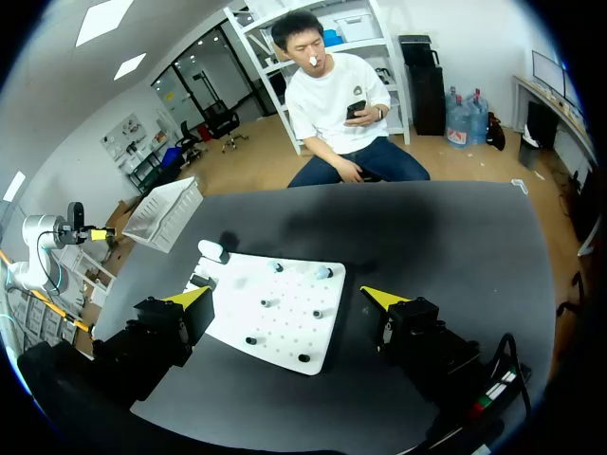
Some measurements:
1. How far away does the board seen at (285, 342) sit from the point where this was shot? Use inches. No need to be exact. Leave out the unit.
9
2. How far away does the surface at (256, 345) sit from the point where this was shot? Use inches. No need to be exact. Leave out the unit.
9
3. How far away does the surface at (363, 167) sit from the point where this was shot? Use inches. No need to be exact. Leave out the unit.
34
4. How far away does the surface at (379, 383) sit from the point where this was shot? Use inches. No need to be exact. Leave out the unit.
6
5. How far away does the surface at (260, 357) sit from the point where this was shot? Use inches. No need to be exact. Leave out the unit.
9
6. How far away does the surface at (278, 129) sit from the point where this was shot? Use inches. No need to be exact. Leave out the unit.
115
